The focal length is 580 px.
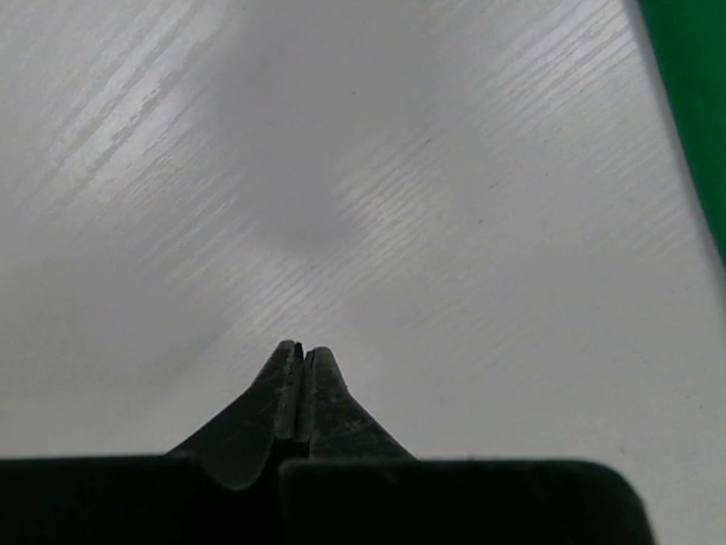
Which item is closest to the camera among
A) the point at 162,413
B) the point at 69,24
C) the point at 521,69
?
the point at 69,24

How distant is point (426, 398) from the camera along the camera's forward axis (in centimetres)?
20.5

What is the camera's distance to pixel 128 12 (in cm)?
14.3

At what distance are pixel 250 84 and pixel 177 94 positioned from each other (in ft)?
0.06

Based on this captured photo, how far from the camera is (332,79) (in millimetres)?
156

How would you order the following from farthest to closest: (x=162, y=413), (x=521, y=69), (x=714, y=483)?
(x=714, y=483) → (x=162, y=413) → (x=521, y=69)

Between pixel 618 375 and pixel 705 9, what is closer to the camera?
pixel 705 9

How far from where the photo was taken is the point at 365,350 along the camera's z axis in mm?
193

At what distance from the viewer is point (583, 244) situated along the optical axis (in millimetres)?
188

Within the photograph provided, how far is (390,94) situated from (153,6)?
0.06 meters

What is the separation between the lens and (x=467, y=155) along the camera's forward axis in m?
0.17

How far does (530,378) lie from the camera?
0.682 ft

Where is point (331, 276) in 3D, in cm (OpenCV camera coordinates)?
(-1.0, 0.1, 18.1)

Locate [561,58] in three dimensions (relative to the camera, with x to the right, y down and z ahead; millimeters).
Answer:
(54, -58, 162)

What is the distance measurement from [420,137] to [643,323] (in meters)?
0.10

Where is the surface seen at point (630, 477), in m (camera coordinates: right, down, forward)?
(0.107, 0.082, 0.236)

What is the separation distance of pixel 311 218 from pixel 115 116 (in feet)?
0.20

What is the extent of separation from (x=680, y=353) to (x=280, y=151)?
0.16 meters

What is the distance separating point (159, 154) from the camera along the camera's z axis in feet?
0.52

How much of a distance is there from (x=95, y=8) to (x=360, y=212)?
0.285 ft

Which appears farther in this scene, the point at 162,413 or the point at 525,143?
the point at 162,413

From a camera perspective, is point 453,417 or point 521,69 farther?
point 453,417

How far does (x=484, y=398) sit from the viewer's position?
8.21 inches
